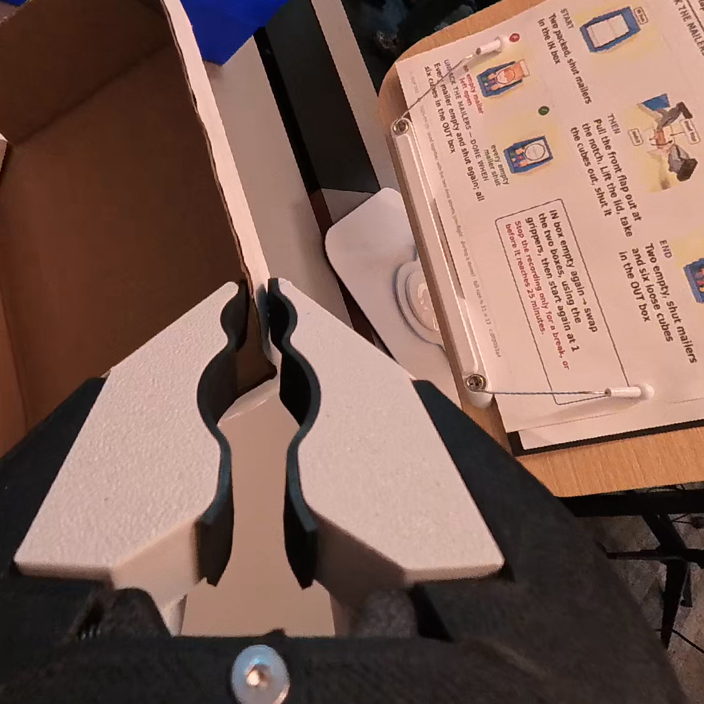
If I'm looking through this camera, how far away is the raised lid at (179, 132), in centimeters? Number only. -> 17.0
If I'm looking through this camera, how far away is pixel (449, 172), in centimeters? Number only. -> 37.0
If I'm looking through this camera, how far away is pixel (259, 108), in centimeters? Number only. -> 43.1
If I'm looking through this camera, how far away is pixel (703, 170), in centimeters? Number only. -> 33.6
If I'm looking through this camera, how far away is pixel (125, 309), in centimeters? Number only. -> 18.1
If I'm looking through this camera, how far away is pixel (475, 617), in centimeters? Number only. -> 6.4
